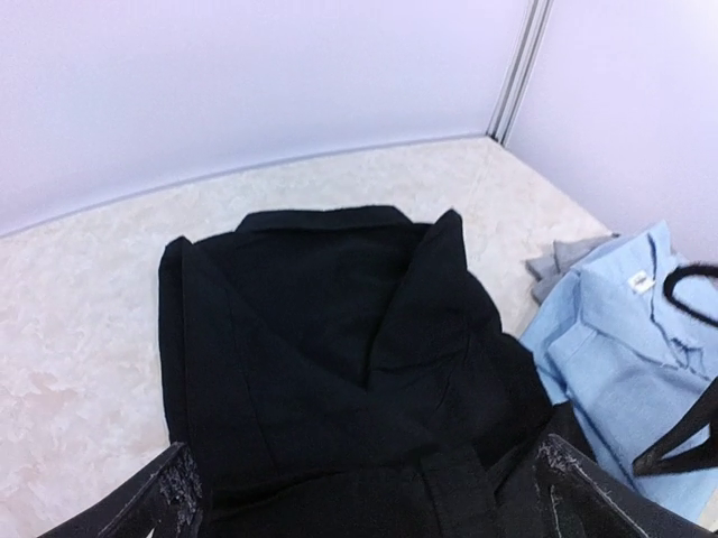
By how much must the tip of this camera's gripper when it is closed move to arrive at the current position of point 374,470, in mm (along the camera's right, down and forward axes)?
(6, 58, 101)

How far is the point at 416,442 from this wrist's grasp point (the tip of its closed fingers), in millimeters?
128

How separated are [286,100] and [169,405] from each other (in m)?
0.37

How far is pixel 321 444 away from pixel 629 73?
2.026 feet

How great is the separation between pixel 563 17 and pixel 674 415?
0.59m

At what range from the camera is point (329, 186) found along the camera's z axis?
0.44 metres

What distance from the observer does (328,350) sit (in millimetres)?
272

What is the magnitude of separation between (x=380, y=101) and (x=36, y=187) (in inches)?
17.84

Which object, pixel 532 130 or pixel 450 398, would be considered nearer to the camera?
pixel 450 398

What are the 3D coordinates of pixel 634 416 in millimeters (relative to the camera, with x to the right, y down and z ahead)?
(211, 113, 239)

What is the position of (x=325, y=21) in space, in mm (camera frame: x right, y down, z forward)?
(-39, -286, 395)

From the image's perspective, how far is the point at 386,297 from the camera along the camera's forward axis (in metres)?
0.31

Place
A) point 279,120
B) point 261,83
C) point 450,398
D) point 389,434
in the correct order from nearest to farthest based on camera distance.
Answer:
point 389,434 < point 450,398 < point 261,83 < point 279,120

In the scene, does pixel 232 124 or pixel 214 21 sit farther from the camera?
pixel 232 124

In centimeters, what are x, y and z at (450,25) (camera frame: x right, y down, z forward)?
(12.8, -34.6, 47.8)

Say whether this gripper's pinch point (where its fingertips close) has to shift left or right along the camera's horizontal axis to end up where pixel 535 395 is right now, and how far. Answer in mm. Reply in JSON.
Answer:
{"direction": "right", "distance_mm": 129}

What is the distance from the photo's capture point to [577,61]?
1.671 ft

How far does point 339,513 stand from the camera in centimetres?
17.9

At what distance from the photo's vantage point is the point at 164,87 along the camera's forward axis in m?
0.35

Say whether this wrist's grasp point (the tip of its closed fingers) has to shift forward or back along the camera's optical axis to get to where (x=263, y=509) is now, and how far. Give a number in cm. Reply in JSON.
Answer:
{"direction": "forward", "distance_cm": 8.1}

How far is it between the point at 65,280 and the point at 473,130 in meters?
0.65

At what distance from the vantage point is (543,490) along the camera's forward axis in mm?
86

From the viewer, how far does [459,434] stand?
0.759 ft

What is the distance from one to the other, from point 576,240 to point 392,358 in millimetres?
324

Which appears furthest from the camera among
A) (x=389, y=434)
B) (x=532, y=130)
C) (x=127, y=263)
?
(x=532, y=130)

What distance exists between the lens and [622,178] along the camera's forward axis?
1.678ft

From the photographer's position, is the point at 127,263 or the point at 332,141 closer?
the point at 127,263
